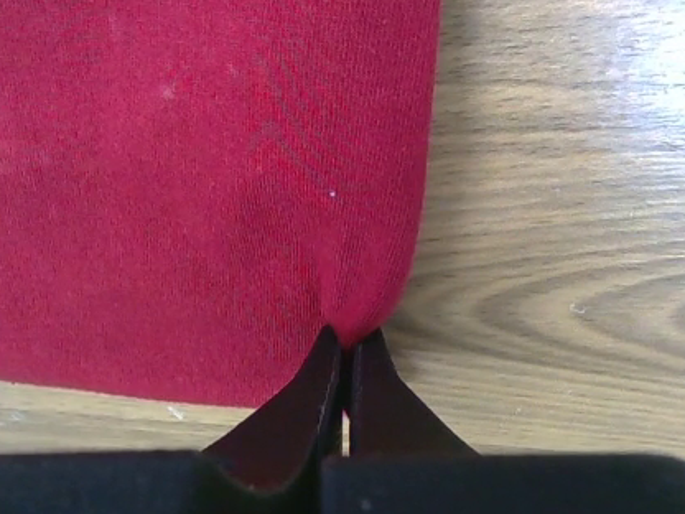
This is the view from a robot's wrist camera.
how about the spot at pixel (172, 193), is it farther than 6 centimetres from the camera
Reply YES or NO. YES.
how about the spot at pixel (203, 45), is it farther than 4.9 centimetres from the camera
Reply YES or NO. YES.
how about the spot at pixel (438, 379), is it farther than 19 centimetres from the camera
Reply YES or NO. NO.
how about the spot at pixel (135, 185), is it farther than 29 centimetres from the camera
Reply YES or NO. NO.
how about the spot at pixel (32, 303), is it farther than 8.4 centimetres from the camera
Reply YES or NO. YES.
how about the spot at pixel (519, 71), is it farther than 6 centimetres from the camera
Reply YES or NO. YES.
